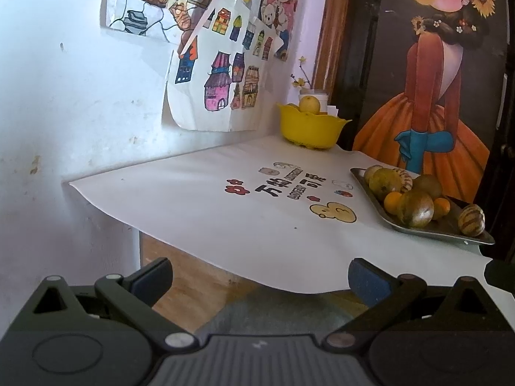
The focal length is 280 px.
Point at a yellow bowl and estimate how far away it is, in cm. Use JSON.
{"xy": [314, 130], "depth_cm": 70.1}
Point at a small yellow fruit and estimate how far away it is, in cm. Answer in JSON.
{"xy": [308, 104], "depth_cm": 66.1}
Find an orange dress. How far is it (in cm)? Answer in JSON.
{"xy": [413, 109], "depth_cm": 92.3}
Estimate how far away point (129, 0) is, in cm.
23.6
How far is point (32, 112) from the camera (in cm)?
18.7
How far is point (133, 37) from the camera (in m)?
0.270
